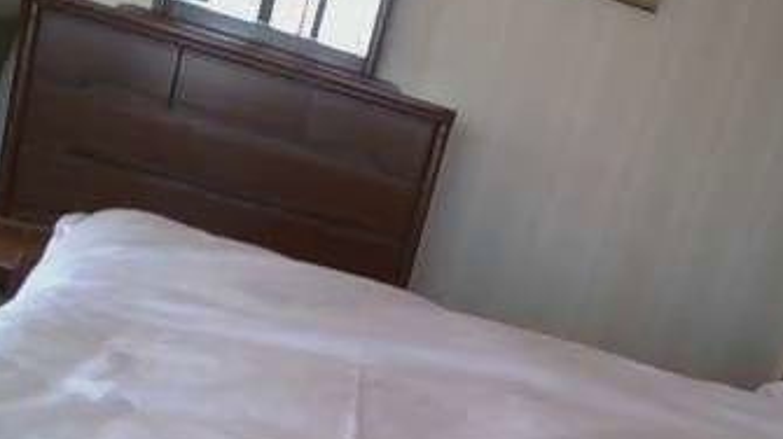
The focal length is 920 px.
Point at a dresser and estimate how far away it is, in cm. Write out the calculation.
Position in the image: (148, 113)
Opposite edges: (13, 100), (429, 198)
Span in the image = sqrt((429 - 13)^2 + (198 - 100)^2) = 427 px
Actual span ≈ 112.7 cm
Distance = focal length * actual span / span in the image = 920 * 112.7 / 427 = 242.8 cm
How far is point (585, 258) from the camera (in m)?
3.304
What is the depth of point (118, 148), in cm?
246.6
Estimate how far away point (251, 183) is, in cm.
255.2
